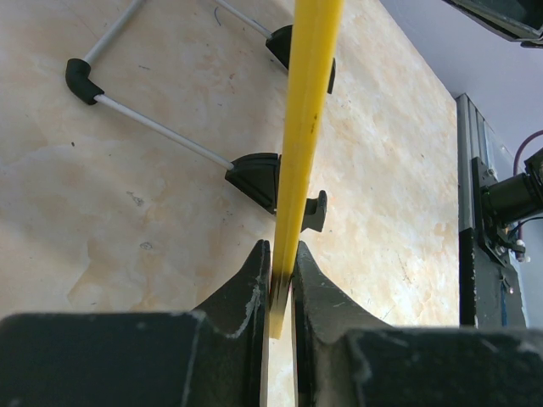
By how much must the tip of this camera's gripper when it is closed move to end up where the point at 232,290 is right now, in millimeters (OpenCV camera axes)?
(-14, 4, -52)

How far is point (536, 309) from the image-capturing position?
520 mm

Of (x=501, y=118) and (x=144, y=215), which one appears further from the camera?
(x=501, y=118)

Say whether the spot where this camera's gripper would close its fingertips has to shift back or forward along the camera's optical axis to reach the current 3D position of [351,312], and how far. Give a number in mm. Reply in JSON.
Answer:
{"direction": "back", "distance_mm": 66}

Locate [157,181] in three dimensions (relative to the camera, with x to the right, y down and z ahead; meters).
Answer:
(-0.064, -0.012, 0.207)

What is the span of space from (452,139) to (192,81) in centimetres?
47.5

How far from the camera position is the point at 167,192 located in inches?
8.21

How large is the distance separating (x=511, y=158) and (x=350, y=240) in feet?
2.262

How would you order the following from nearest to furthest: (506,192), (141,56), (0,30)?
(0,30) < (141,56) < (506,192)

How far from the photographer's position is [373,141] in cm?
39.6

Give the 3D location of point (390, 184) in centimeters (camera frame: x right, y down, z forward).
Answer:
(12.6, -2.0, 38.3)

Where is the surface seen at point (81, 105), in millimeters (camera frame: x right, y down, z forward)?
(-101, -52, 196)

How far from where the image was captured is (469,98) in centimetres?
75.1

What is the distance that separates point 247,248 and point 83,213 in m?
0.094

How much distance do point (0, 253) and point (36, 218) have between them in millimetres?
20

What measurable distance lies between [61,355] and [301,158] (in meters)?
0.052

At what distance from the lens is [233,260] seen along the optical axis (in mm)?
218

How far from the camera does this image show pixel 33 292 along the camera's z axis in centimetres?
15.0

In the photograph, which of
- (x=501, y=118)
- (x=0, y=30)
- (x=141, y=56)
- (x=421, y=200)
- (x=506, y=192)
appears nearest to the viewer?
(x=0, y=30)

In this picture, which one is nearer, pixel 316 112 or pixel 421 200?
pixel 316 112

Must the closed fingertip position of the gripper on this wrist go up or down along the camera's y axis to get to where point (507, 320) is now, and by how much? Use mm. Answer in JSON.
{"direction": "down", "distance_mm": 120}

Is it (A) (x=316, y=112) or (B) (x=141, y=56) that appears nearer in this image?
(A) (x=316, y=112)

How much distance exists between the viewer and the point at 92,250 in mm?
171

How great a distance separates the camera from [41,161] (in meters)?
0.172

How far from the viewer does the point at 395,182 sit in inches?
15.42

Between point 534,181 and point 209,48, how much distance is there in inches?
17.80

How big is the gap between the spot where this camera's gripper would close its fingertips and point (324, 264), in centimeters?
12.6
